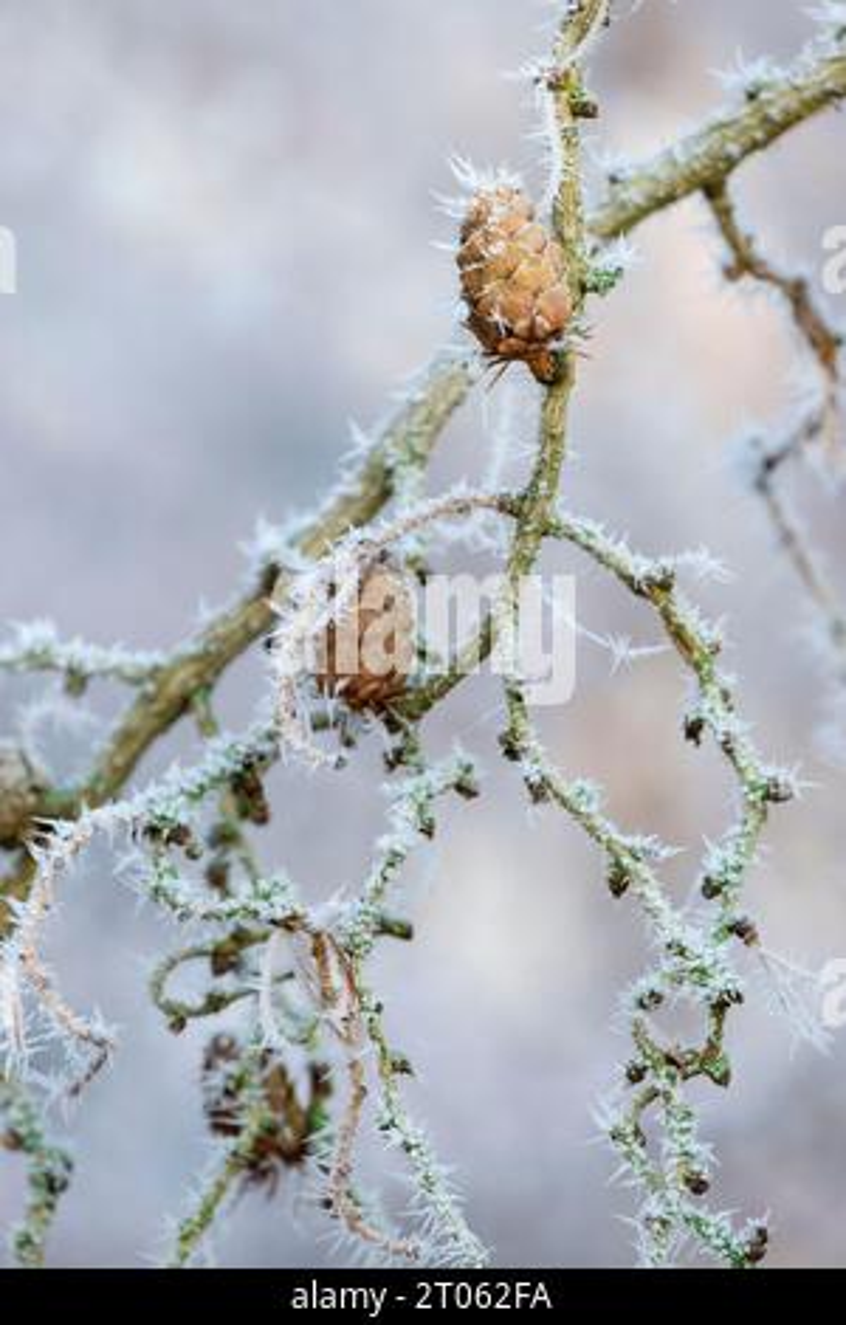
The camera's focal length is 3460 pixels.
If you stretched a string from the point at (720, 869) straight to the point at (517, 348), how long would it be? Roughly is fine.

roughly 10 cm

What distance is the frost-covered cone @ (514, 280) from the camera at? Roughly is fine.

roughly 55 cm

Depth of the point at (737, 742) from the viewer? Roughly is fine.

roughly 59 cm

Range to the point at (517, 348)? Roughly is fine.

roughly 56 cm

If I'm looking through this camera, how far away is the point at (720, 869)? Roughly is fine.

roughly 58 cm

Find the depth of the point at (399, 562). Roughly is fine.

roughly 64 cm

